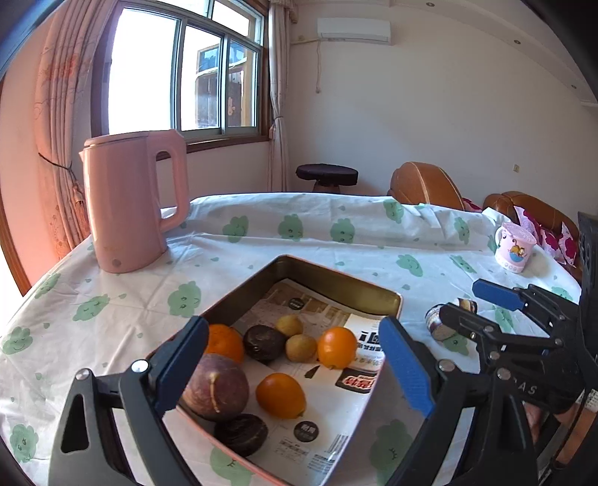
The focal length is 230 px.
Question: Which sits further from the lens, the dark round fruit at (264,341) or the dark wrinkled fruit at (240,433)?
Answer: The dark round fruit.

Question: Looking at this photo, is the pink rectangular metal tin at (336,283) or the white cloud-print tablecloth at (261,243) farther from where the picture was taken?
Answer: The white cloud-print tablecloth.

Question: Checking: how far is the large round purple-brown fruit at (216,387) from my camera right now? Round it.
Answer: 5 inches.

Question: Distance from camera to the orange at (280,394): does it exceed 10 inches?
Answer: Nope.

Question: the depth at the spot at (378,167)? Round it.
Answer: 88 inches.

